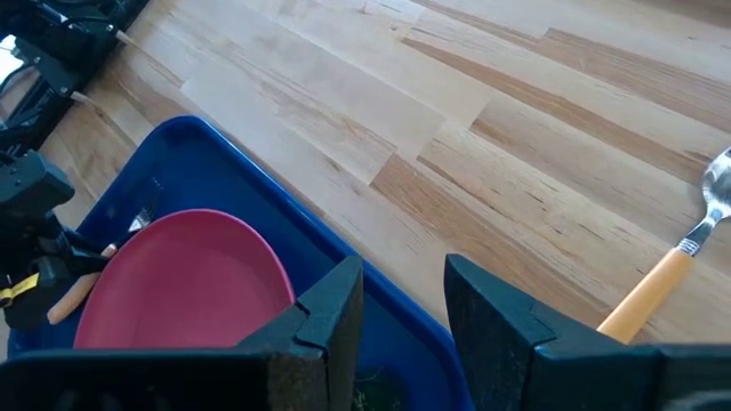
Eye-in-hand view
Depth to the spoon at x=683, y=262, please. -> Approx. 24 centimetres.
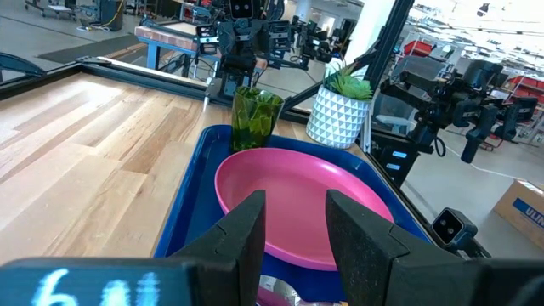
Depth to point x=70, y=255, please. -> Approx. 25 centimetres.
